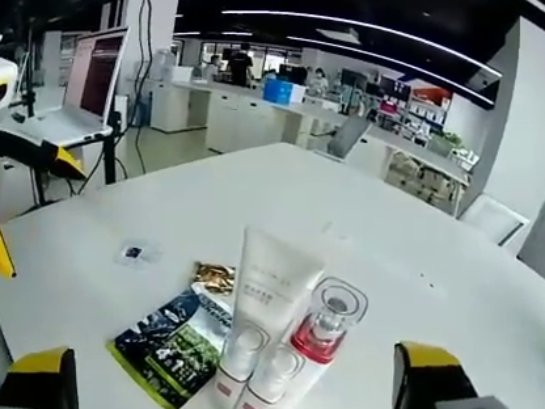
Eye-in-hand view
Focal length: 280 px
In this picture, how far from the camera is point column 236, row 67, in m? Digits only. 4.67
How much is the distance from point column 303, row 188 to the large white oval meeting table seen at column 211, row 214, in m? Digits only. 0.32
I want to know how far the large white oval meeting table seen at column 211, row 214 is from the camera. (Unit: m) Digits only. 0.55
Where along the depth axis is point column 303, row 188, counting from the camera, in m? Digits only. 0.78
Check whether the distance from the camera to point column 277, row 388 is below 0.08 meters. No
Guess how far point column 376, row 127 is from the lens. (Unit: m) Digits only. 3.01
